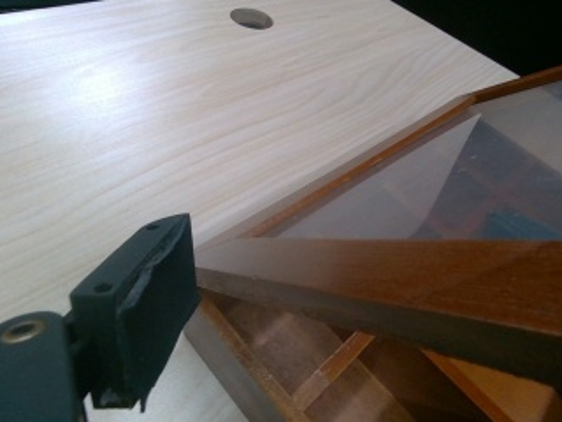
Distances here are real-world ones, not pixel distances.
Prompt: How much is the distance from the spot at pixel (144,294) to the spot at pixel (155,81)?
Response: 29.9cm.

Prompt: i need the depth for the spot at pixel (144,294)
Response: 7.3cm.

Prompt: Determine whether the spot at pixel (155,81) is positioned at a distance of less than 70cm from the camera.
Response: Yes.

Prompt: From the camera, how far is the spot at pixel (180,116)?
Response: 30.7cm.

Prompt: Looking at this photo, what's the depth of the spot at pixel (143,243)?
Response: 8.2cm.

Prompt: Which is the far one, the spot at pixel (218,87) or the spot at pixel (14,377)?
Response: The spot at pixel (218,87).

